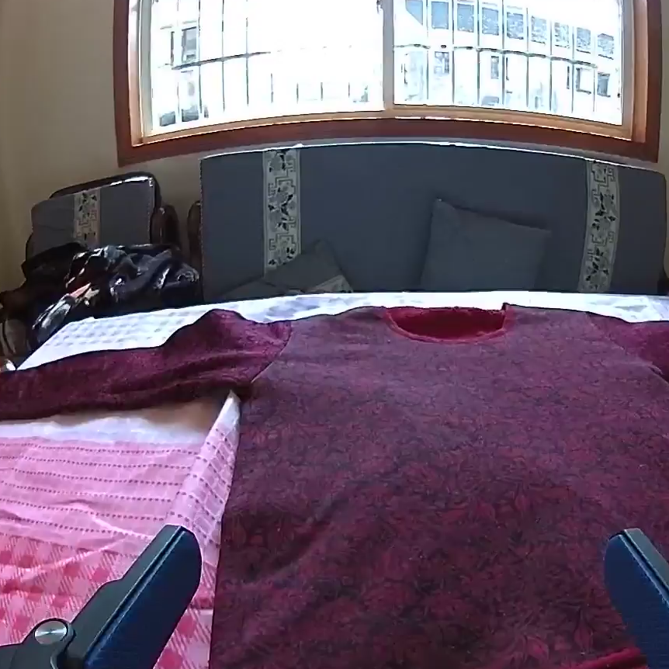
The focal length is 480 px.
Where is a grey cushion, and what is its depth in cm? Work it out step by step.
Position in the image: (473, 251)
Endpoints: (428, 243), (537, 274)
Size in the image = sqrt((537 - 428)^2 + (274 - 243)^2) = 113 px
True size ≈ 32.7 cm
Depth = focal length * true size / size in the image = 480 * 32.7 / 113 = 138.9 cm
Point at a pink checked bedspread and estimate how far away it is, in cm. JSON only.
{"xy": [25, 514], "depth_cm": 28.6}
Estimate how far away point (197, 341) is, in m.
0.500
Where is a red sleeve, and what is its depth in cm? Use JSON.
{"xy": [223, 350], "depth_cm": 47.5}
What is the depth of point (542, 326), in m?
0.577
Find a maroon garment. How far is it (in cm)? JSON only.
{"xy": [435, 473], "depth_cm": 32.8}
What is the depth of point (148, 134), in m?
1.416
